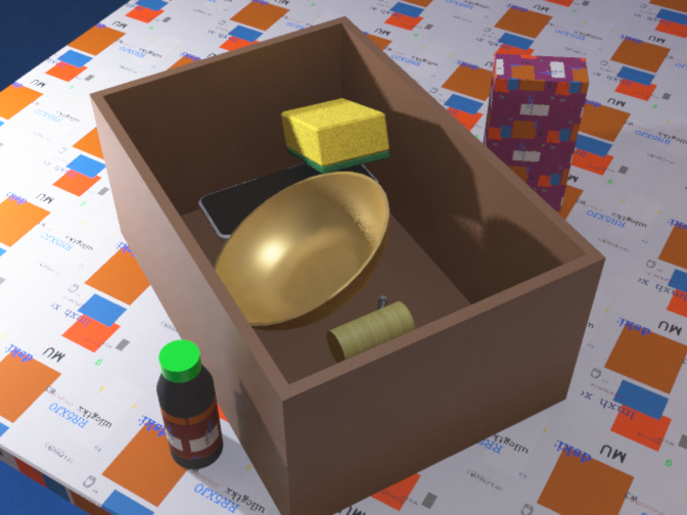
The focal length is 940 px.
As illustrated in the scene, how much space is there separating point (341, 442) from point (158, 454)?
0.182 m

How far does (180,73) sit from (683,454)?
538 mm

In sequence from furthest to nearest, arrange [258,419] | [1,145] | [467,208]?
[1,145], [467,208], [258,419]

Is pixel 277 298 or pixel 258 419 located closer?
pixel 258 419

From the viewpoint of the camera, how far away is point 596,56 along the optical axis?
1.166m

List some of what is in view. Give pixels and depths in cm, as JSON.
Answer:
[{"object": "sponge", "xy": [335, 135], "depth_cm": 79.2}, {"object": "bottle", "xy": [188, 406], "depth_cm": 69.1}, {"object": "cylinder", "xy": [369, 331], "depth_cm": 80.7}, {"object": "bowl", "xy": [306, 250], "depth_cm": 80.8}]

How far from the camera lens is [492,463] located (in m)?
0.756

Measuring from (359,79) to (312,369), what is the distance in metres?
0.290

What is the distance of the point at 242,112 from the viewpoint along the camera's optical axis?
35.93 inches

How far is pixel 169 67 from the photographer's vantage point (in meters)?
1.151

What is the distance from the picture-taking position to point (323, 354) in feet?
2.723

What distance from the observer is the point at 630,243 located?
93.3 cm

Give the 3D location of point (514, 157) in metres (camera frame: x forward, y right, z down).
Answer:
(0.887, 0.161, -0.094)

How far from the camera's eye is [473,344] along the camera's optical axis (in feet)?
2.181

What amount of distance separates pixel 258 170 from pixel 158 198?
10.10 inches

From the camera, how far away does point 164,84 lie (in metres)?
0.845

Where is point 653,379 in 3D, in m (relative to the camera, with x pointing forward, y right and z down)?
(0.816, 0.266, 0.105)

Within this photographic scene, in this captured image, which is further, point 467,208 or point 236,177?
point 236,177
